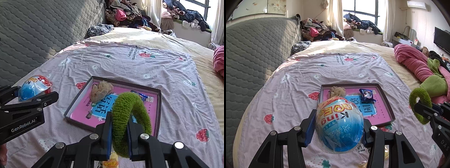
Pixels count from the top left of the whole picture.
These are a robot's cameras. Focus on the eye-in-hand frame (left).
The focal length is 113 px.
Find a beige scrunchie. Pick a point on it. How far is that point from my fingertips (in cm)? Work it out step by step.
Where the fingertips would meet: at (120, 116), depth ≈ 12.9 cm
Beige scrunchie: at (101, 90), depth ≈ 41.3 cm
Forward = object depth - fingertip depth = 41.3 - 12.9 = 28.4 cm
Right of the fingertips ≈ -6.9 cm
Down from the fingertips ≈ -1.8 cm
Distance = √(forward² + right² + down²) = √(28.4² + (-6.9)² + (-1.8)²) = 29.3 cm
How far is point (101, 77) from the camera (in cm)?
48.8
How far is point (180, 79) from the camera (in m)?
0.533
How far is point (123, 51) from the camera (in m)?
0.753
